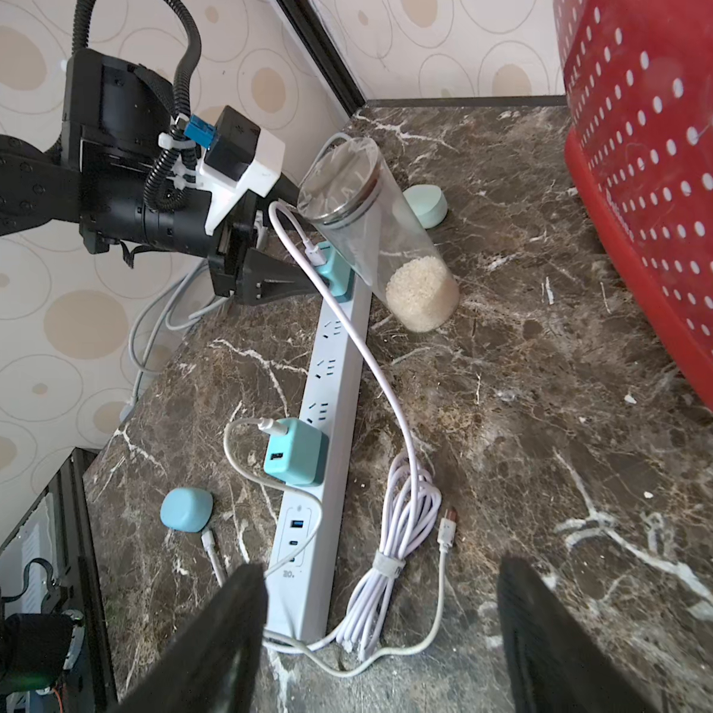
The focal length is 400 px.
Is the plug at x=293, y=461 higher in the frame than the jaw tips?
Yes.
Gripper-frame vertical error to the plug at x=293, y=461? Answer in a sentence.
The up/down move of the end effector in its own frame that lines it up with the plug at x=293, y=461 is 112 mm down.
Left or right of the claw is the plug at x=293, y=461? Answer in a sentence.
Relative to the end effector, the plug at x=293, y=461 falls on the left.
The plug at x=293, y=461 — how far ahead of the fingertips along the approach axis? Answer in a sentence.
In the gripper's forward direction, the gap from the tips to the plug at x=293, y=461 measures 170 mm.
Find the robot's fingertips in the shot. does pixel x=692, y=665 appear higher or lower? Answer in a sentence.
Pixel x=692, y=665 is lower in the shot.
